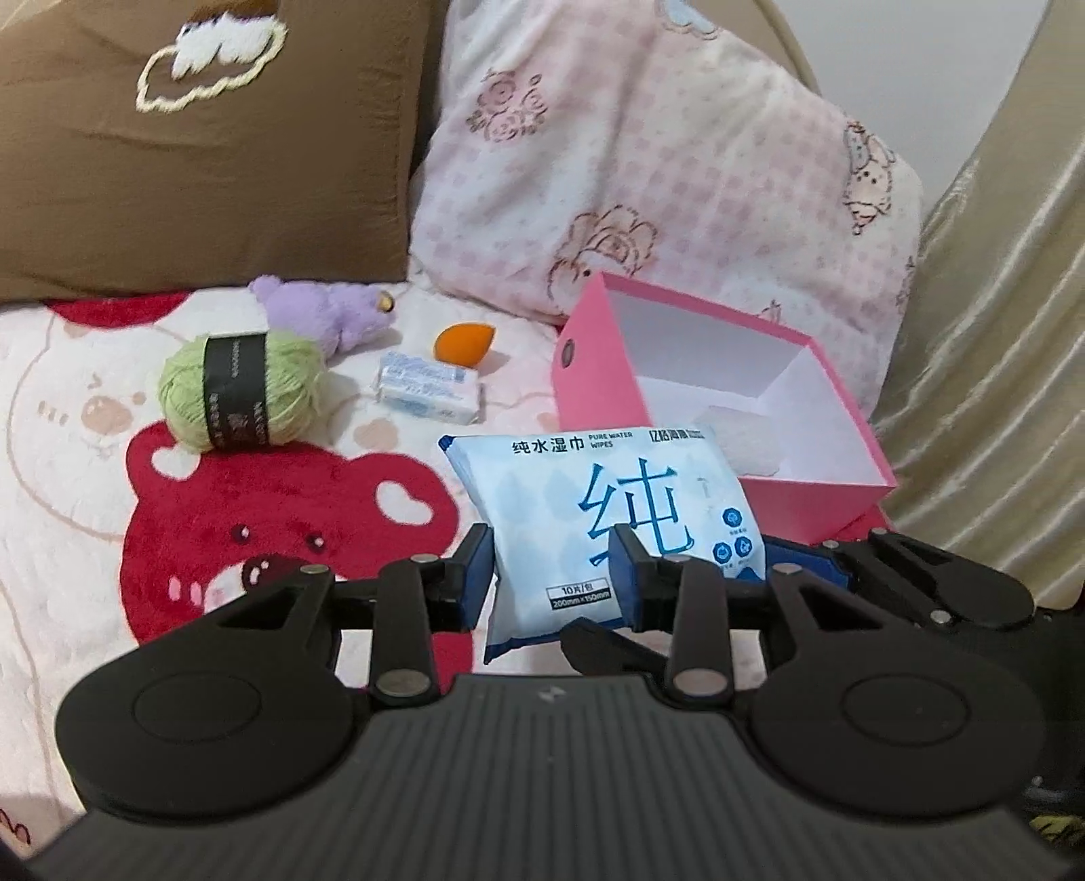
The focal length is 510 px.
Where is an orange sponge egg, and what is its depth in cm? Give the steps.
Location: (461, 343)
Endpoints: (438, 336), (488, 349)
Span in the image = √((488 − 438)² + (349 − 336)²) = 52 px
True span ≈ 4.4 cm
Distance = focal length × true span / span in the image = 510 × 4.4 / 52 = 43.2 cm
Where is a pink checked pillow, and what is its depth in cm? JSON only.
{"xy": [616, 135], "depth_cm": 42.8}
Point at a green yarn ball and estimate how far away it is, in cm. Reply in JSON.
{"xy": [291, 374], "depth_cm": 29.9}
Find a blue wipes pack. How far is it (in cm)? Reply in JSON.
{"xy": [551, 497], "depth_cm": 15.9}
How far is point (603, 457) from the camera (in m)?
0.172
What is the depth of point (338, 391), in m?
0.376
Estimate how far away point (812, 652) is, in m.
0.062
